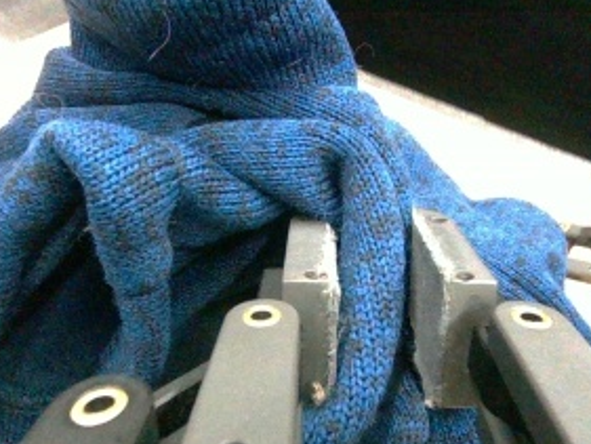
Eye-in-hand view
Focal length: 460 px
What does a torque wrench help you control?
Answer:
How tightly a bolt is fastened.
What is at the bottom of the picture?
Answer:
Those are the grey linkages and metal fingers of a gripper.
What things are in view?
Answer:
A knitted fabric item, a two-fingered gripper, a pale surface and a dark area are in view.
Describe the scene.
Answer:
A crumpled blue knit with dark flecks fills most of the view, with a fold of it sitting between two metal gripper fingers. Behind it are a pale surface and a black area at the top right.
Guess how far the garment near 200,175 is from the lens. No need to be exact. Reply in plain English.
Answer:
Approximately 9 centimeters.
